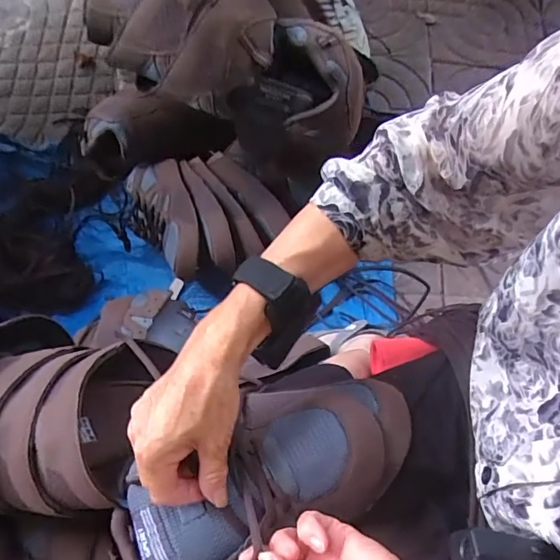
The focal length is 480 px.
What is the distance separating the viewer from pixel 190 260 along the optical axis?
0.721 metres

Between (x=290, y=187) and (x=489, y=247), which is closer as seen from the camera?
(x=489, y=247)

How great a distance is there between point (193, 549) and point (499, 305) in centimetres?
26.9

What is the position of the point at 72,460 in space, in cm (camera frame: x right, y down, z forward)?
(-15.8, 13.9, 37.1)

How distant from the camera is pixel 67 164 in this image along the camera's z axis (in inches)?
41.45

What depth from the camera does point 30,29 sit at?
110.7 centimetres

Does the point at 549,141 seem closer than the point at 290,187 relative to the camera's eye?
Yes

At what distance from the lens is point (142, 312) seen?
0.701 meters

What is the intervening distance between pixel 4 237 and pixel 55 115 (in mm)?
283

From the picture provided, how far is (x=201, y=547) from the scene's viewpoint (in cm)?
32.6

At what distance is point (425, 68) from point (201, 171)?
49.2 cm

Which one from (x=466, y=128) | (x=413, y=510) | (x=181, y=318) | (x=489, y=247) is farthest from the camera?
(x=181, y=318)

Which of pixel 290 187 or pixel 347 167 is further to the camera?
pixel 290 187

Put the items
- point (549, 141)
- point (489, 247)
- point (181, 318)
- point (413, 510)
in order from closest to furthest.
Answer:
point (549, 141), point (489, 247), point (413, 510), point (181, 318)

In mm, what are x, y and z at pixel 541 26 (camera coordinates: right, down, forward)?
(515, -496, 948)

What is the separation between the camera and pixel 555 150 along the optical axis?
250 millimetres

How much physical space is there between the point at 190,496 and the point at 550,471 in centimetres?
23.5

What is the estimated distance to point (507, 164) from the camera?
0.277 metres

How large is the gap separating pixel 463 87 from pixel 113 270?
74.2 cm

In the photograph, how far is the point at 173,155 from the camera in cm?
78.0

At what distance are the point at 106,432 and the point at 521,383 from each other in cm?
37.2

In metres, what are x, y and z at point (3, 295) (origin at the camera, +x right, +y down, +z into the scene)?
(-0.497, 0.031, 0.909)

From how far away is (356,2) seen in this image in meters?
0.969
